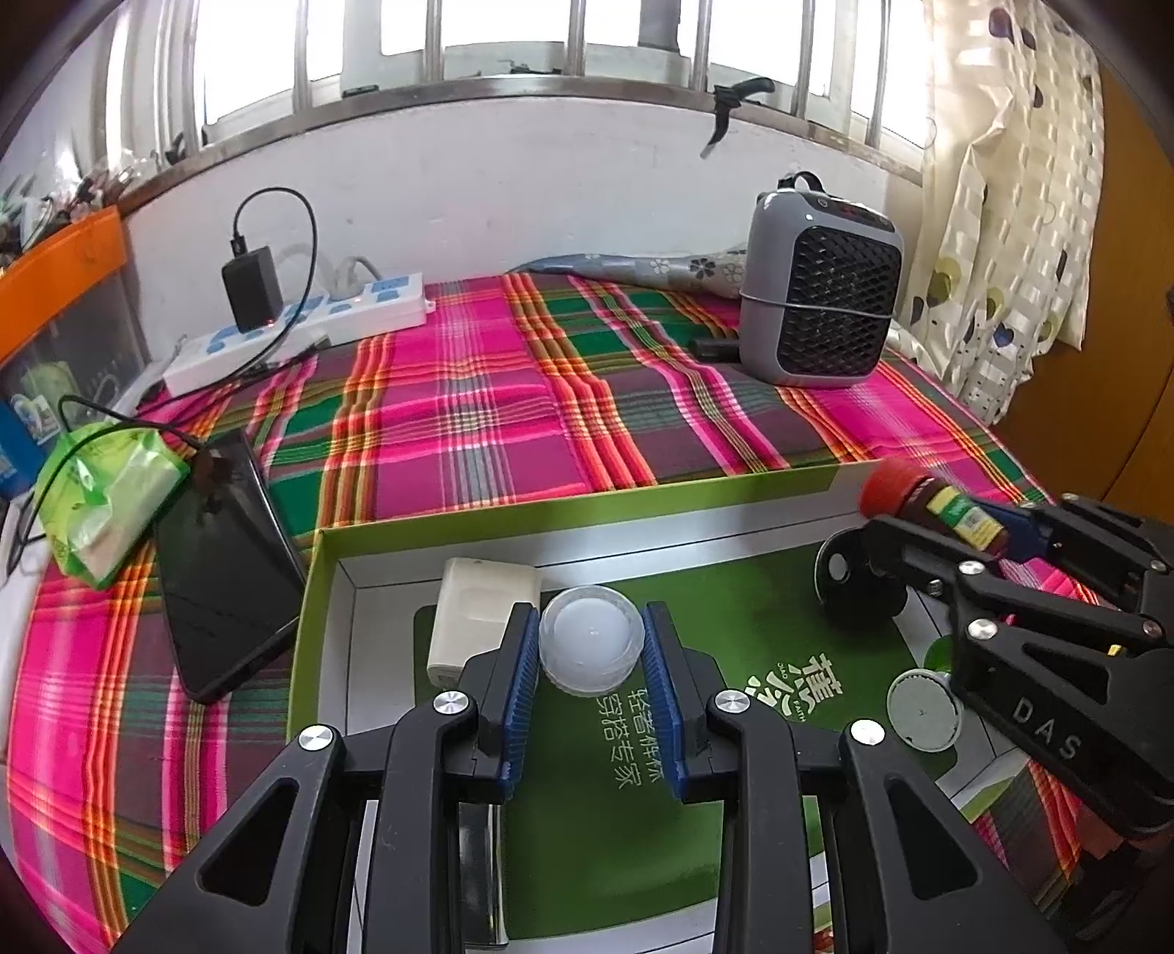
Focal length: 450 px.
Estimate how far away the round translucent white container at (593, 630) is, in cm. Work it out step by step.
Physical size ~ 2.9 cm
Edges: (592, 585), (592, 696)
Size in pixels = 696 - 585 = 111 px
Distance from the camera = focal length * physical size / size in pixels = 450 * 2.9 / 111 = 11.8 cm
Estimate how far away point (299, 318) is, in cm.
29.8
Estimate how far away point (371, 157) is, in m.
0.307
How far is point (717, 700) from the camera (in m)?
0.077
